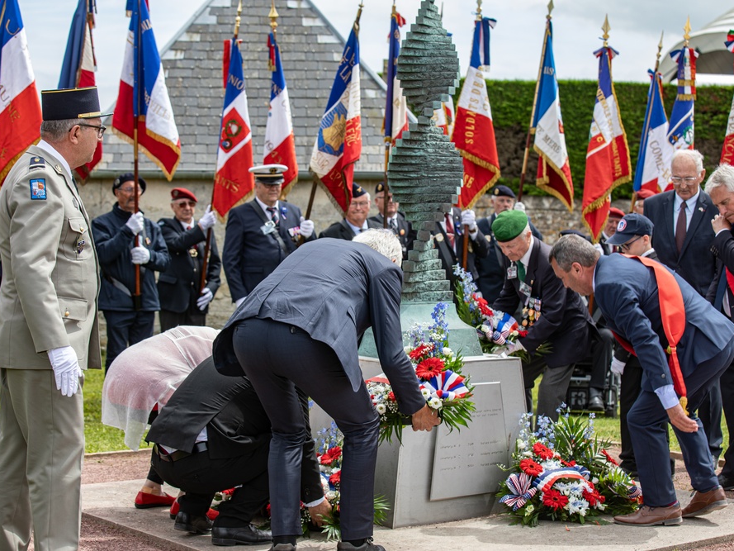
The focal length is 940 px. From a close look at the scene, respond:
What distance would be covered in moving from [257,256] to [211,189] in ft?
19.7

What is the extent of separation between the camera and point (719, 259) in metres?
6.33

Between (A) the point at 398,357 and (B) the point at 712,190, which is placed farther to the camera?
(B) the point at 712,190

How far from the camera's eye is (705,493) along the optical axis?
5.34 meters

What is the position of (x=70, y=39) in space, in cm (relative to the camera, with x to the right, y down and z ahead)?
(-290, -231, 929)

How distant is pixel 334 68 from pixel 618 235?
10.1 m

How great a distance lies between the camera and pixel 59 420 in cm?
393

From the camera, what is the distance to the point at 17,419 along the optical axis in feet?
13.2

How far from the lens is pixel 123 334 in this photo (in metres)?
9.05

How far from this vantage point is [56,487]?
3923 mm

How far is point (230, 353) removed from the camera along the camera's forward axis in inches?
180

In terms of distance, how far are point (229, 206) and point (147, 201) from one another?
4755mm

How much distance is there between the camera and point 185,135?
14.5 metres

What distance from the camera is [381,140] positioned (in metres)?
14.4

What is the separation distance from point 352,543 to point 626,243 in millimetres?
2551

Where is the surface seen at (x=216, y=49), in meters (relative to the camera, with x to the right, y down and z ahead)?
(-2.40, -3.61, 15.09)

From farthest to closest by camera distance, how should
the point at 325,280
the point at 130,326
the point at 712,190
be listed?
1. the point at 130,326
2. the point at 712,190
3. the point at 325,280

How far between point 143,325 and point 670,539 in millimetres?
5769

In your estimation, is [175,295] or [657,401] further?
[175,295]

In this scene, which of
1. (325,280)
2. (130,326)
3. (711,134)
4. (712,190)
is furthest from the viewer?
(711,134)

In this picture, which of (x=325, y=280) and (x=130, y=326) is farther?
(x=130, y=326)

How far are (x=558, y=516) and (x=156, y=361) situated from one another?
243 centimetres

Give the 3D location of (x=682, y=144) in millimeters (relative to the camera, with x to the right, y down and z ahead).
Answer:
(3694, -1538, 11002)
